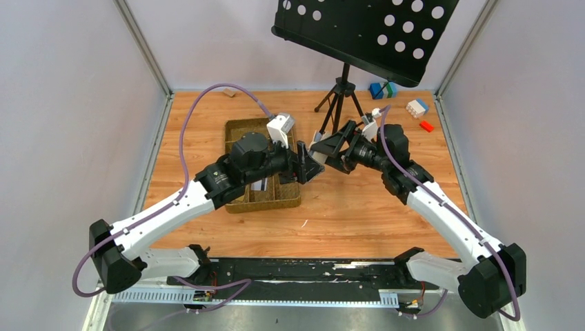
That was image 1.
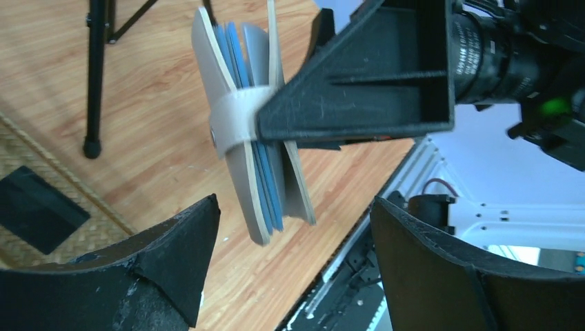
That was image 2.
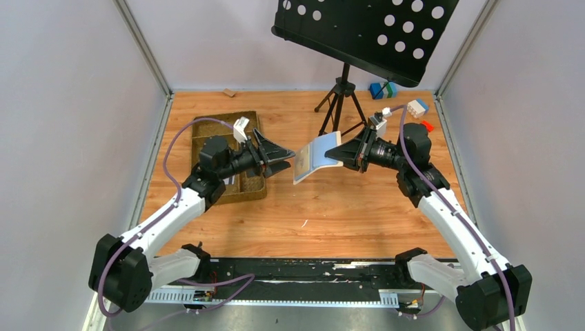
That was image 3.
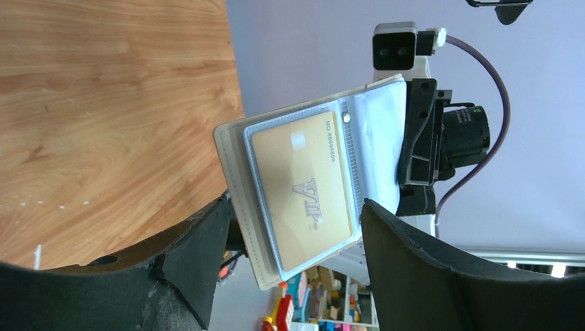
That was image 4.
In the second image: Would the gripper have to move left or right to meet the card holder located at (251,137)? The card holder located at (251,137)? left.
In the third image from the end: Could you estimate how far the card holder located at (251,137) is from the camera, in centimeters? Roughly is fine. I'd say 12 centimeters.
